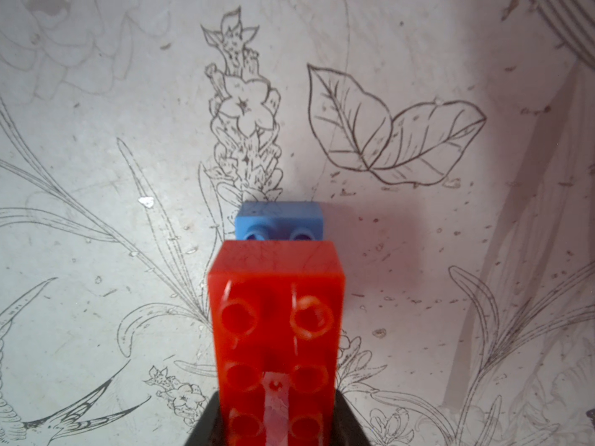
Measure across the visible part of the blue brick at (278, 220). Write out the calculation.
Physical size: about 3.3 cm
Endpoints: (235, 220), (323, 220)
Size in the image = 323 - 235 = 88 px
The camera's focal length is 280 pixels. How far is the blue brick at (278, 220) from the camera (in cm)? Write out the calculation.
Distance from the camera = focal length * physical size / size in the image = 280 * 3.3 / 88 = 10.5 cm
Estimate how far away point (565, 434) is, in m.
0.159
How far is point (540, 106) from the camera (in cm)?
10.0
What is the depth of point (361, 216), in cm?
11.7
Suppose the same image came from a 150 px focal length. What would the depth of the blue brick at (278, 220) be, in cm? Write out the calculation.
Distance from the camera = focal length * physical size / size in the image = 150 * 3.3 / 88 = 5.6 cm
